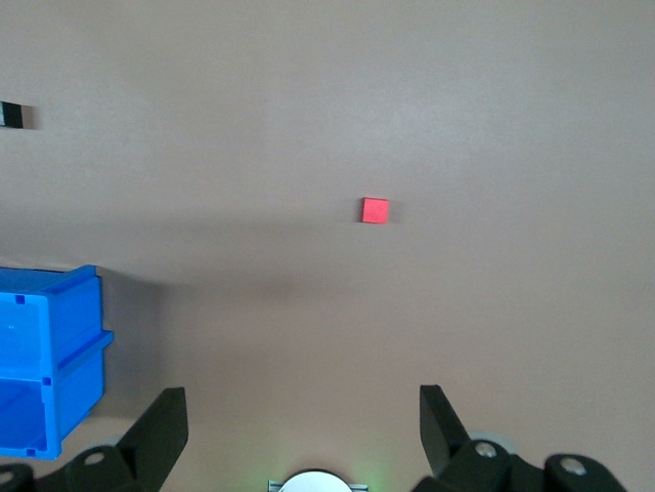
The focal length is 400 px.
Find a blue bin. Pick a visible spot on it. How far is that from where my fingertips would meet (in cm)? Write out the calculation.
Where the fingertips would meet: at (303, 392), depth ≈ 16.4 cm
Blue bin: at (53, 338), depth ≈ 53.1 cm
Forward = object depth − fingertip depth = 53.1 − 16.4 = 36.7 cm
Right of the fingertips ≈ -36.4 cm
Down from the fingertips ≈ 6.4 cm
Straight-line distance = √(forward² + right² + down²) = √(36.7² + (-36.4)² + 6.4²) = 52.1 cm
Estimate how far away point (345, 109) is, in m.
0.60
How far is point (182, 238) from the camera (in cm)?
65.0
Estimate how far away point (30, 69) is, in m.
0.61
